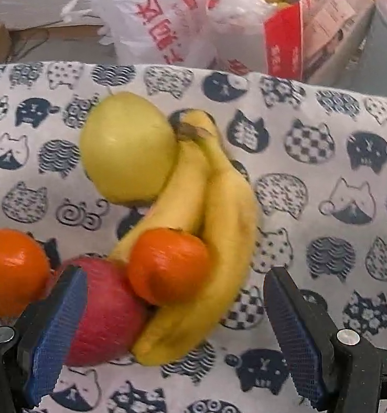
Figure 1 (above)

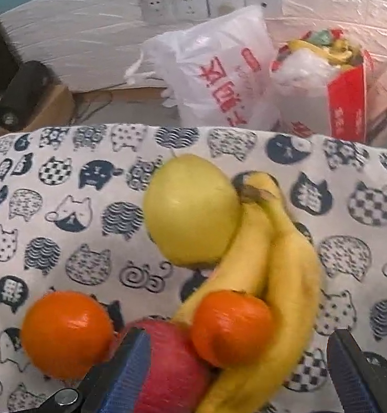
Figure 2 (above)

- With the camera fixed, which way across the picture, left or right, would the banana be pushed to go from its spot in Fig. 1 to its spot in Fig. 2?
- right
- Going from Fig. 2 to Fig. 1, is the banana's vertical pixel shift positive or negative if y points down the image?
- negative
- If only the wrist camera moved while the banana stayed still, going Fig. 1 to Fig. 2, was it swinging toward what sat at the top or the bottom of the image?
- the top
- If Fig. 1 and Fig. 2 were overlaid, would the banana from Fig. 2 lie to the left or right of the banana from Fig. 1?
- right
